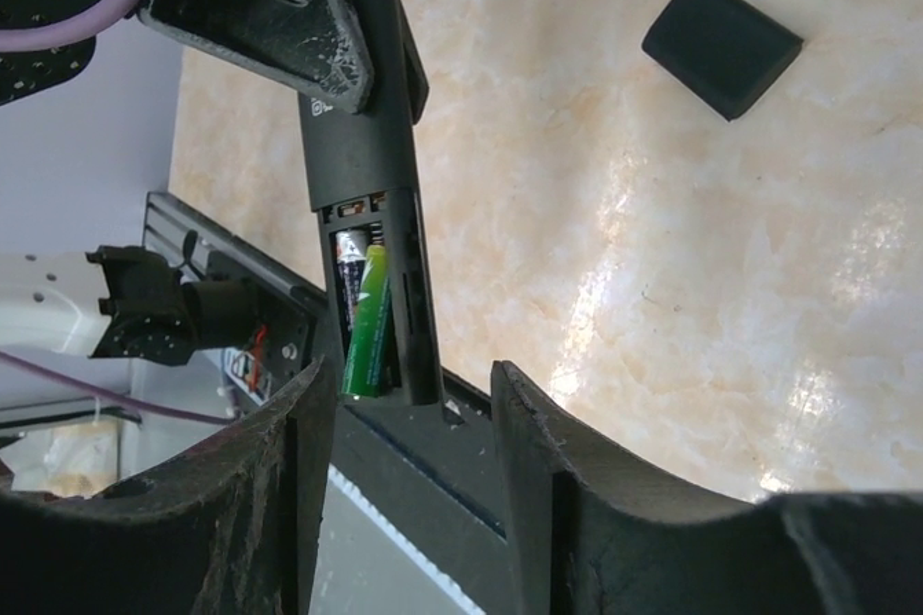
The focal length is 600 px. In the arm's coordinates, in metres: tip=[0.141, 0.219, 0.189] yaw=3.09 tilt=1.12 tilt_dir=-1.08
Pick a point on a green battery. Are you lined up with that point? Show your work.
Green battery: at (365, 354)
Going straight down, the gripper lands at: (700, 339)
Gap right in the image ~ -0.018 m
Gap up in the image ~ 0.002 m
Image right, in the arm's axes = (cos(yaw), sin(yaw)) = (cos(3.09), sin(3.09)) = (-0.999, 0.052)
Image up, in the arm's axes = (-sin(yaw), cos(yaw)) = (-0.052, -0.999)
Move = gap right * image right + gap up * image up = -0.018 * (-0.999, 0.052) + 0.002 * (-0.052, -0.999) = (0.018, -0.003) m
New position = tip + move = (0.141, 0.219) + (0.018, -0.003) = (0.159, 0.216) m
Length of the move = sqrt(0.018**2 + (-0.003)**2) = 0.018 m
Lined up (within 0.02 m)? 0.018 < 0.02, so yes
